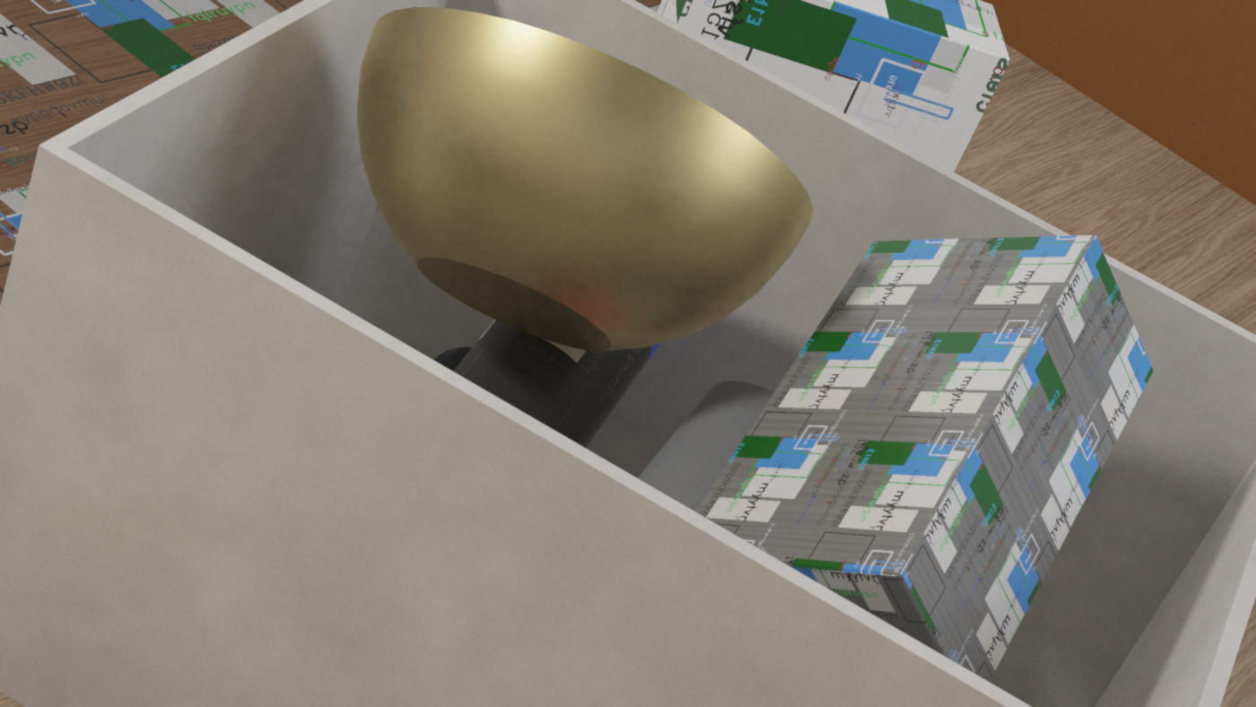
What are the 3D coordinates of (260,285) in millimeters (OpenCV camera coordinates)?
(-113, -21, 698)

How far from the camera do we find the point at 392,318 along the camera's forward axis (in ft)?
3.456

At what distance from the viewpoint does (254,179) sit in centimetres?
87.5

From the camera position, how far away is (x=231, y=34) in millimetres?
2605

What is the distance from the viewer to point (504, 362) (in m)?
0.885

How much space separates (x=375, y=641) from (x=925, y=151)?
0.470 m

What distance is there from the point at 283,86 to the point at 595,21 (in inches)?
6.12

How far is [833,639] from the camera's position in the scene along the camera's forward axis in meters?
0.667

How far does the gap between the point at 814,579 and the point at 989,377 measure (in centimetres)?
9.5

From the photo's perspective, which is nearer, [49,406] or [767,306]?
[49,406]

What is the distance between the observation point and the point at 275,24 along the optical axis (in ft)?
2.699

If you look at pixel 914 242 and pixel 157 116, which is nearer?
pixel 157 116

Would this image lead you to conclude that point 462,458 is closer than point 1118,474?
Yes

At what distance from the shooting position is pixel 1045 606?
97.9 cm

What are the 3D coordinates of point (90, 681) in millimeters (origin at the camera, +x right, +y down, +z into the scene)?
(-190, 116, 801)

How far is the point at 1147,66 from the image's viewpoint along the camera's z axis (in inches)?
61.87

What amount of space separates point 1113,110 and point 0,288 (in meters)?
1.050
